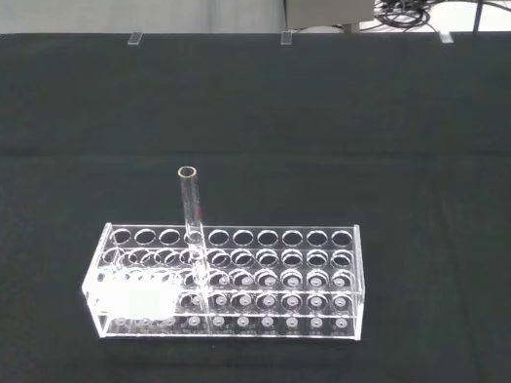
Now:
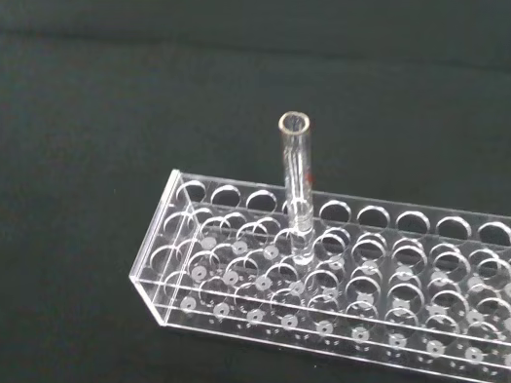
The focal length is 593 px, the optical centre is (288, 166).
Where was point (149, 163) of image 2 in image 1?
[82, 234]
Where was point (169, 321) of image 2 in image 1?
[108, 330]
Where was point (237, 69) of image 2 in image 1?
[144, 167]
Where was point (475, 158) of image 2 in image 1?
[313, 208]
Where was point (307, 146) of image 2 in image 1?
[195, 186]
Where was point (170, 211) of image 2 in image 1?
[107, 247]
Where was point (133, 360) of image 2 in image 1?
[82, 360]
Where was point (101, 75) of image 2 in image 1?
[39, 179]
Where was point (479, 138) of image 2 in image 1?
[316, 196]
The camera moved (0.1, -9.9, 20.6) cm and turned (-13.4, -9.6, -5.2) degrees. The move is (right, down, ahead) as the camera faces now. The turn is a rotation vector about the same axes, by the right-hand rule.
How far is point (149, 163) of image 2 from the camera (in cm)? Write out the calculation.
Match in image 1: (82, 234)
Lens distortion: small
Without the rotation = (82, 234) rotated by (13.4, 9.6, 5.2) degrees = (189, 81)
Parallax in y = 81 − 163 = -82 px
Pixels from centre = 81 − 166 = -85 px
Depth = (focal length × move down − pixels from centre × move ahead) / parallax = (593 × (-9.9) − (-85) × 20.6) / (-82) = (-5870.7 − (-1751)) / (-82) = -4119.7 / (-82) = 50.2 cm
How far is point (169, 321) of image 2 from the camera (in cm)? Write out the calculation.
Match in image 1: (108, 330)
Lens distortion: small
Without the rotation = (108, 330) rotated by (13.4, 9.6, 5.2) degrees = (209, 173)
Parallax in y = 173 − 321 = -148 px
Pixels from centre = 173 − 166 = 7 px
Depth = (focal length × move down − pixels from centre × move ahead) / parallax = (593 × (-9.9) − 7 × 20.6) / (-148) = (-5870.7 − 144.2) / (-148) = -6014.9 / (-148) = 40.6 cm
